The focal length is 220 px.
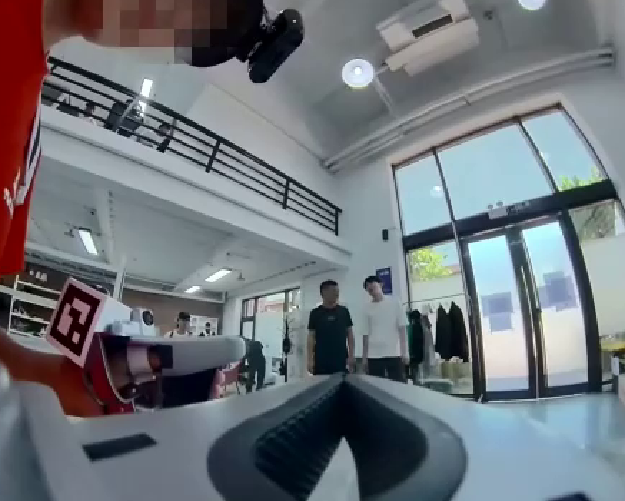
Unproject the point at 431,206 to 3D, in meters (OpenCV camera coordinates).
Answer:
(1.969, -0.768, 3.259)

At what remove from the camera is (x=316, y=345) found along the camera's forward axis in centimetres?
213.7

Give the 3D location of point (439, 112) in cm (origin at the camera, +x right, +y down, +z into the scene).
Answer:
(206.7, -242.0, 296.7)

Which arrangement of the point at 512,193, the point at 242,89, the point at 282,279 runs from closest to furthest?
the point at 512,193 → the point at 242,89 → the point at 282,279

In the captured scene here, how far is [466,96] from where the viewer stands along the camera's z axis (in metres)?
2.608

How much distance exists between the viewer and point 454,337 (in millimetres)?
2118

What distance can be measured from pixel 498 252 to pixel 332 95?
4226 mm

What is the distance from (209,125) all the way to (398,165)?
341.4cm

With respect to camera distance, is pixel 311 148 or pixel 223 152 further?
pixel 311 148

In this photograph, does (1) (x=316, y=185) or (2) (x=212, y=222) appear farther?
(1) (x=316, y=185)

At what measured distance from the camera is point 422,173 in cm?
355.7

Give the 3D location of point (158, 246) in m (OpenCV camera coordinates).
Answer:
(-2.978, -0.106, 3.830)

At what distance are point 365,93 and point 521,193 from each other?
11.368ft

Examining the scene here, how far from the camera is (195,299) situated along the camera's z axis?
641.0 cm

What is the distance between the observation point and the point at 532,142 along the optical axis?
217.6 centimetres

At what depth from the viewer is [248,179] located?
3216 millimetres

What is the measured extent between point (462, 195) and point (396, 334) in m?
2.526

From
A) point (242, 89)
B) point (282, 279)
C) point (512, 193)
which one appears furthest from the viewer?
point (282, 279)

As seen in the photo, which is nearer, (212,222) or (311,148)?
(212,222)

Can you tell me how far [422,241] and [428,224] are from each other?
0.324 meters

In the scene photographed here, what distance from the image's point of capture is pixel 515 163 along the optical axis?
7.771 ft

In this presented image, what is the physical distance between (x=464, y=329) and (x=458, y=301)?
54.0 cm

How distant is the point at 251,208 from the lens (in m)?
2.815
